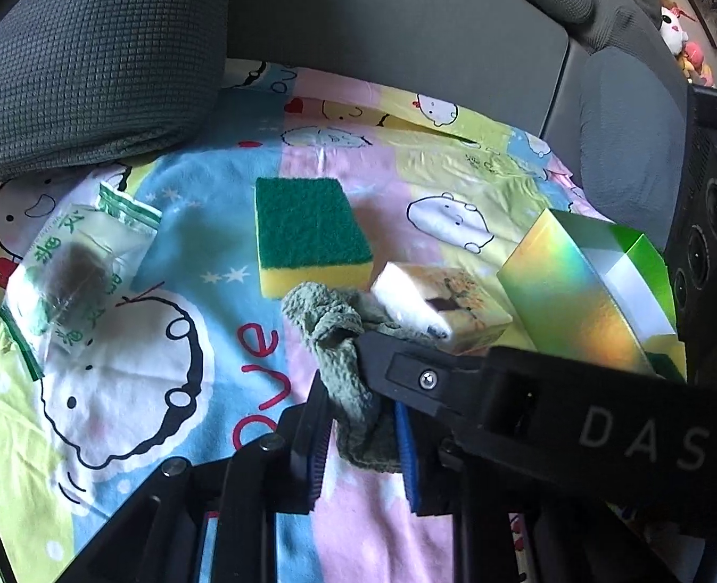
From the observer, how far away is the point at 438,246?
0.248m

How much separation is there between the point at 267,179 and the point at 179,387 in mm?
147

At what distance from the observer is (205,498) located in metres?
0.066

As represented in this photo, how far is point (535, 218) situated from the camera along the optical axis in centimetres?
34.1

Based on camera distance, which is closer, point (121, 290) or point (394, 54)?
point (121, 290)

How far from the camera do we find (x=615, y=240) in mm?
246

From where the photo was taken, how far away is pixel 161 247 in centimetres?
18.4

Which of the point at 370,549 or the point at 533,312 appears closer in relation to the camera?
the point at 370,549

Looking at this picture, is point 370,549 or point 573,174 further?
point 573,174

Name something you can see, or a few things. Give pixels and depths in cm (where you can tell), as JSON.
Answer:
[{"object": "green-and-yellow sponge", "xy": [312, 229], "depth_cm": 18.6}, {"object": "crumpled green cloth", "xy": [328, 320]}, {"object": "grey cushion", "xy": [77, 59]}]

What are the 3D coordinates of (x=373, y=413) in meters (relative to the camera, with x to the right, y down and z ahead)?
(0.005, 0.042, 0.107)

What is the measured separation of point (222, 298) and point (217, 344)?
30 millimetres

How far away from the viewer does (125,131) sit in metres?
0.203

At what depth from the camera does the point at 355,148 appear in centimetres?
31.3

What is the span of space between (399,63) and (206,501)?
523mm

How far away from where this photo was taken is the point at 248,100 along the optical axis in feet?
1.171

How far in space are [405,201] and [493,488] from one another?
256 mm

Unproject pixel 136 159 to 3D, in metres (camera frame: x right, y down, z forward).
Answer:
(-0.211, -0.126, 0.238)
